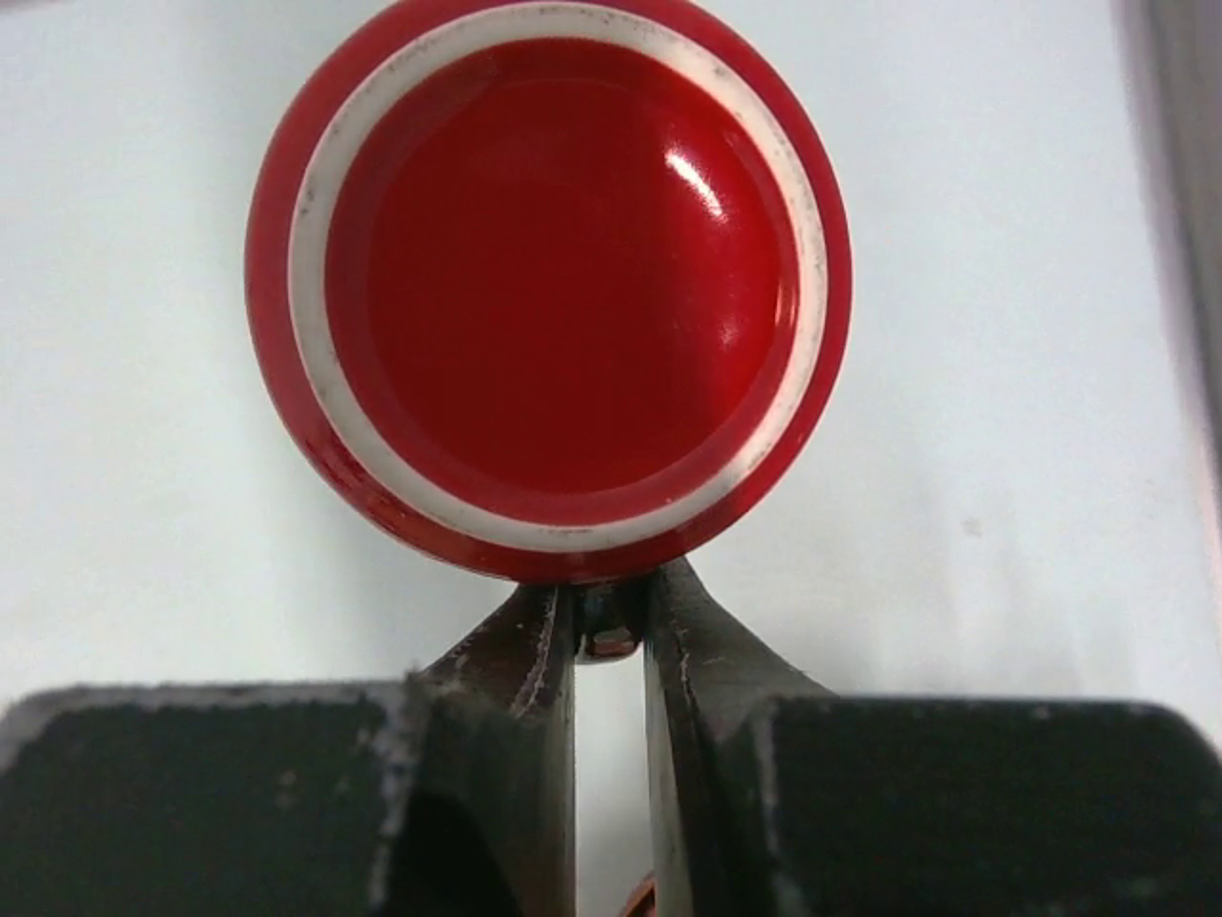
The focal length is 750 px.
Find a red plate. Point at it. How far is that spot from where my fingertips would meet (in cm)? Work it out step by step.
Where the fingertips would meet: pixel (613, 548), depth ≈ 14.9 cm
Red plate: pixel (548, 237), depth ≈ 12.1 cm
Ahead = object depth − fingertip depth = 12.1 − 14.9 = -2.8 cm
Right of the fingertips ≈ -1.0 cm
Down from the fingertips ≈ -5.4 cm
Distance = √(ahead² + right² + down²) = √((-2.8)² + (-1.0)² + (-5.4)²) = 6.2 cm
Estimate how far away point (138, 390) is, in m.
0.345
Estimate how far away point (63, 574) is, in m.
0.351
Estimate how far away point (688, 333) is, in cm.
12.3
